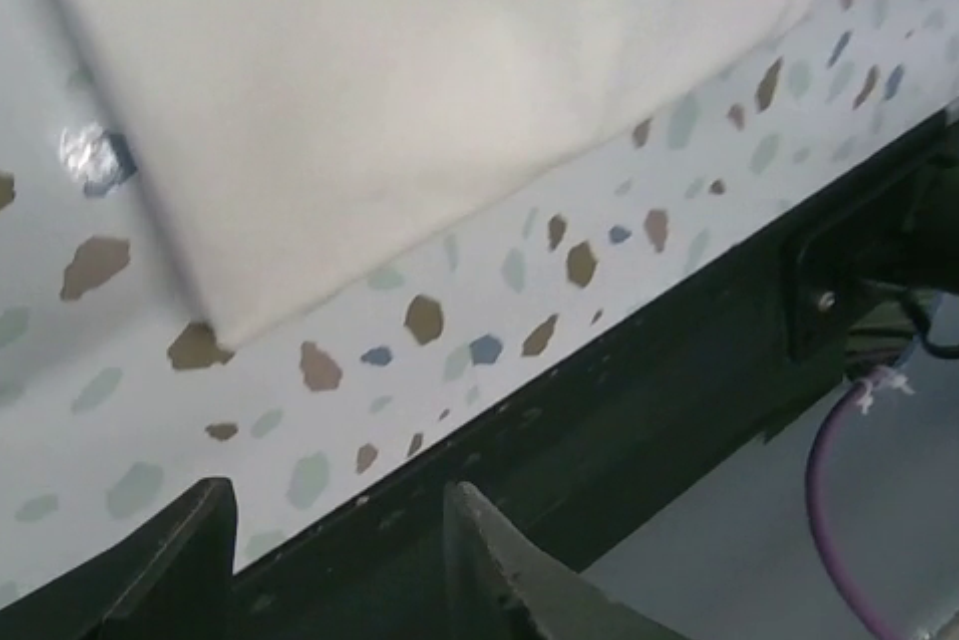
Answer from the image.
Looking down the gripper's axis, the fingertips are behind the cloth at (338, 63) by 11.3 cm.
